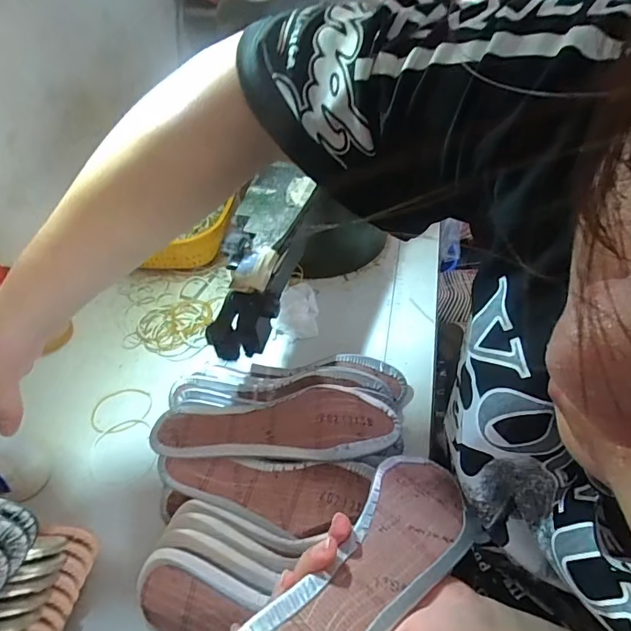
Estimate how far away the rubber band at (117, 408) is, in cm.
52.8
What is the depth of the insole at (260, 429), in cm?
43.5
